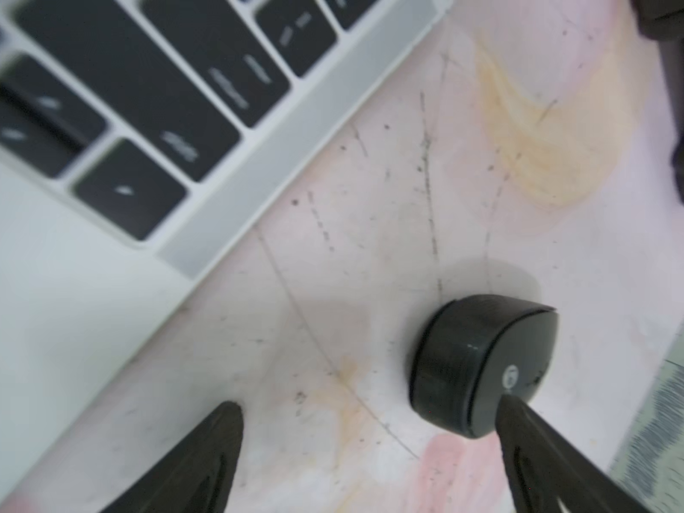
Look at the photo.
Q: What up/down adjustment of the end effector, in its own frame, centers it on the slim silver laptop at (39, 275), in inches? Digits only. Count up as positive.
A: 2.2
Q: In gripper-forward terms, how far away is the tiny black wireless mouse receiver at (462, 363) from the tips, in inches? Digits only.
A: 0.8
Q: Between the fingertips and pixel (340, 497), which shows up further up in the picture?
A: the fingertips
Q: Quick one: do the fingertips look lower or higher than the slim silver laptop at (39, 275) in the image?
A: lower
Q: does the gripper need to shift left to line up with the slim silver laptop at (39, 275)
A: yes
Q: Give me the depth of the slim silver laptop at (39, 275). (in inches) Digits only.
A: 2.5
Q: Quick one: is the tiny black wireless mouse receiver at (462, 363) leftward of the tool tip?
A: no
